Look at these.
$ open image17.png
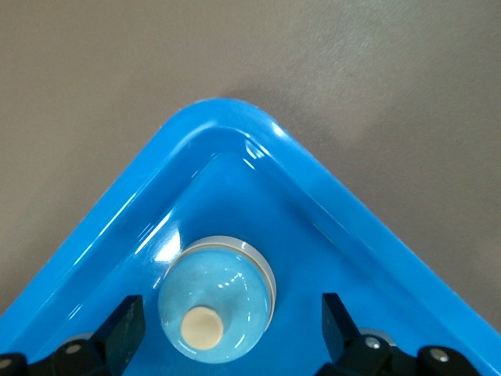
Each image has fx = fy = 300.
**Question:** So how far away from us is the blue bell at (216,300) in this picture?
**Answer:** 0.142 m

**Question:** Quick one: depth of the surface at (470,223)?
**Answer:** 0.164 m

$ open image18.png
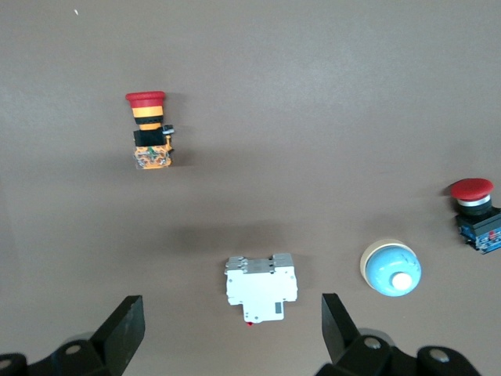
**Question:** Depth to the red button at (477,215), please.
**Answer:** 0.329 m

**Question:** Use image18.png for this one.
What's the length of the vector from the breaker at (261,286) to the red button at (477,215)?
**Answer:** 0.249 m

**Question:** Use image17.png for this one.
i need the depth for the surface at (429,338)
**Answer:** 0.170 m

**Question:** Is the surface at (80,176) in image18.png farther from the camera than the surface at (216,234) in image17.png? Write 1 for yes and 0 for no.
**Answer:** 1

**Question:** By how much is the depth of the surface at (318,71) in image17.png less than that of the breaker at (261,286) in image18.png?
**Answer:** 0.168 m

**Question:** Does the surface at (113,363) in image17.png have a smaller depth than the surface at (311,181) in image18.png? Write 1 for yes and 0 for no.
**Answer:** 1

